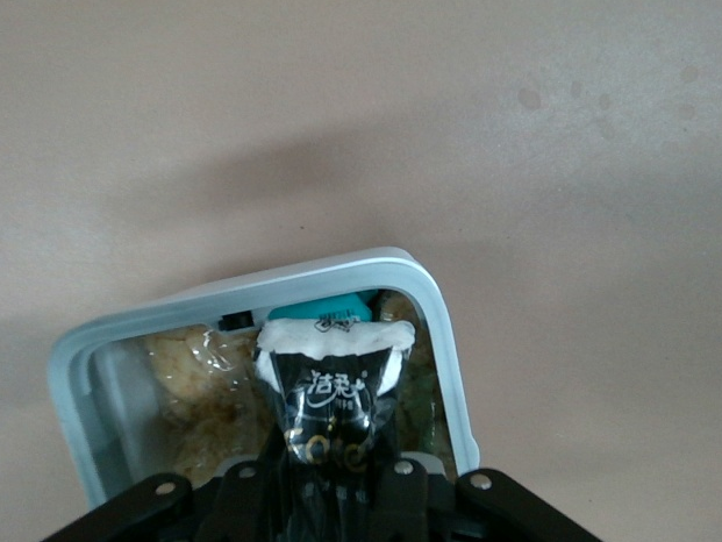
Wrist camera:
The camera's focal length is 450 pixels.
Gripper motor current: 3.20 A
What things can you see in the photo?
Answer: A pale bin, a black package, clear-wrapped items, a teal item, gripper fingers
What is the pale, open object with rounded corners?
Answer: A plastic bin
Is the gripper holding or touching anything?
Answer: It is holding a black package with white and gold lettering.
The black wrapper near <331, 401> — depth? Tell me briefly.
Answer: The camera is 124 millimetres from the black wrapper near <331, 401>.
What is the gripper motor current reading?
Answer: 3.20 A
